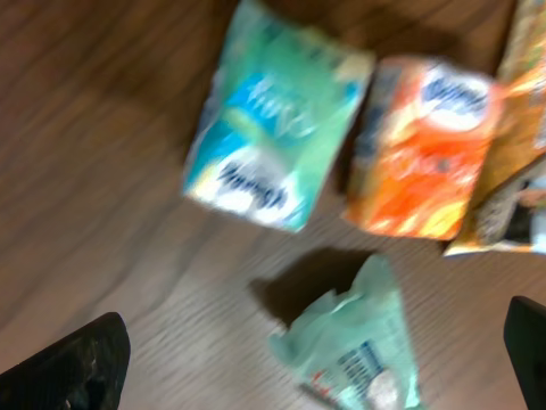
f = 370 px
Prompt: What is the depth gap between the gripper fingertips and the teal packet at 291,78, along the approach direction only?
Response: Approximately 6.3 centimeters

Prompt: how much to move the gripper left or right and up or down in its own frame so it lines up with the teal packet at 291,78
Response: 0.6 centimeters left, 5.8 centimeters up

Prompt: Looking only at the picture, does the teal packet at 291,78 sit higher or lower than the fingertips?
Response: Higher

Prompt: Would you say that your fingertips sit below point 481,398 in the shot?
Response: No

